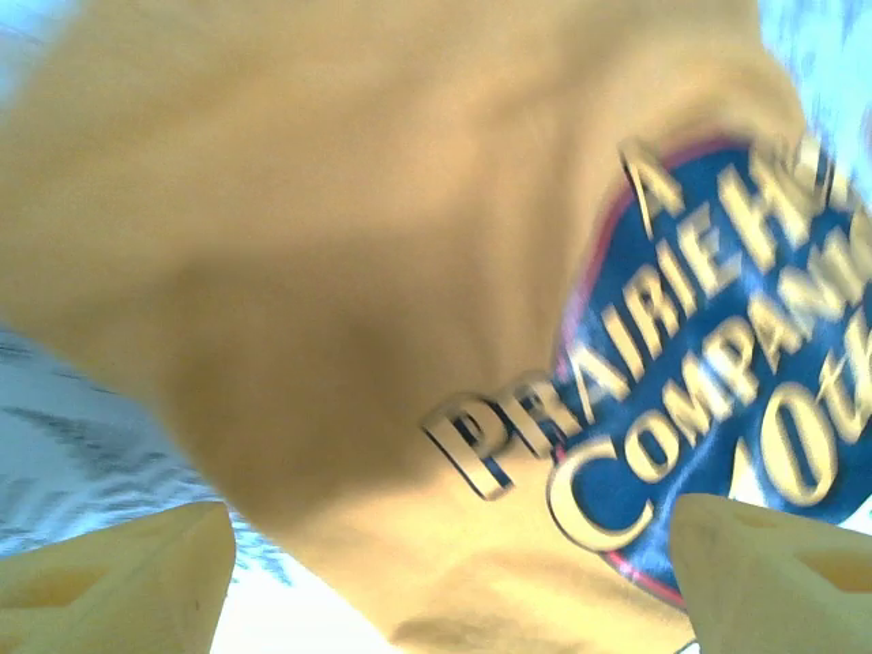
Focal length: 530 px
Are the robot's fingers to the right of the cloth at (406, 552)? yes
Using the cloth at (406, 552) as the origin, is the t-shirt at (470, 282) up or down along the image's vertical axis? up
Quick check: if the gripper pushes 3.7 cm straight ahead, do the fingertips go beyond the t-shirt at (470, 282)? no
